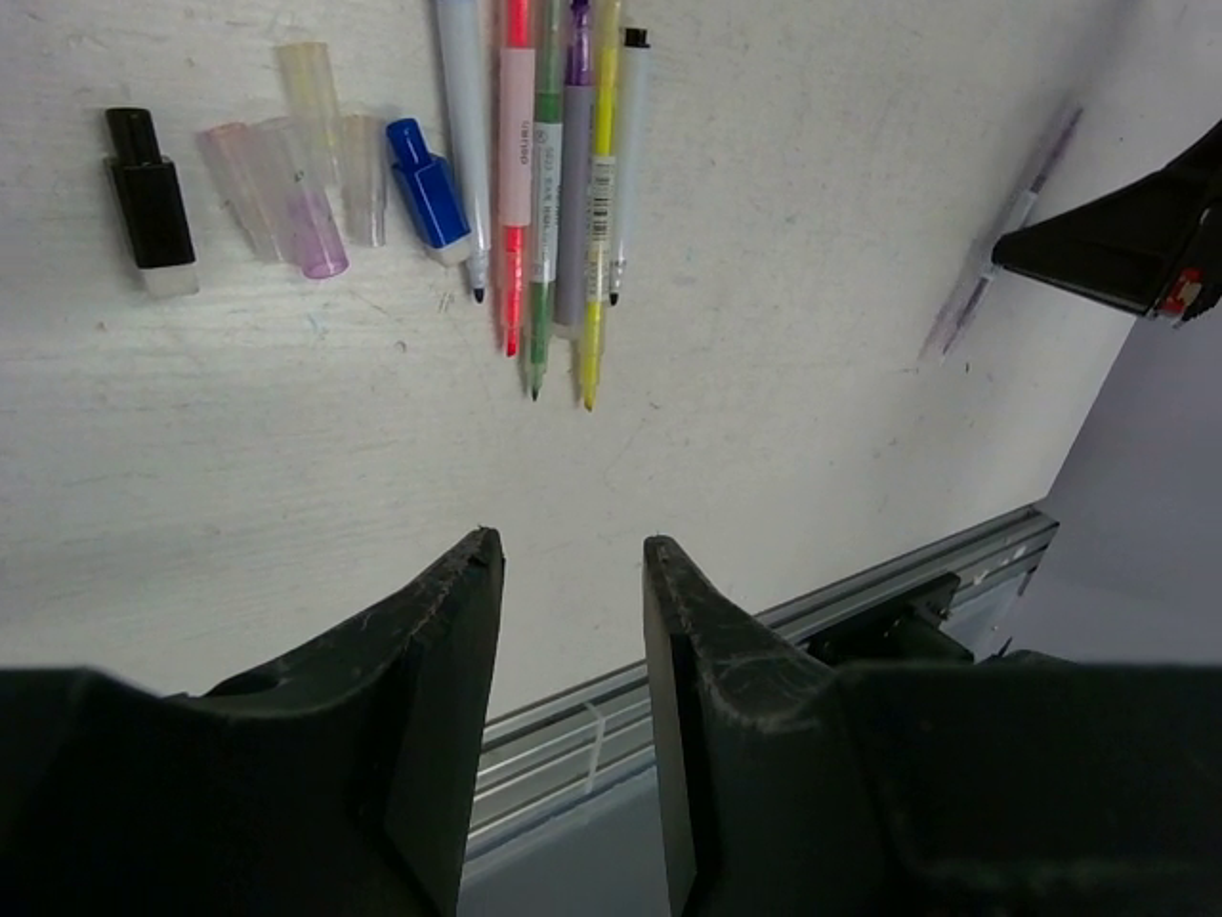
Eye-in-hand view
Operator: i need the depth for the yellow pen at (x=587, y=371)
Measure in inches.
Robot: 11.0
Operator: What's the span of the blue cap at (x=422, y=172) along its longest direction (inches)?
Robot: 1.3
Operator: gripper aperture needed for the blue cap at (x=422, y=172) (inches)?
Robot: 0.6
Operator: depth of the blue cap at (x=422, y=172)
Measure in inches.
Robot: 7.9
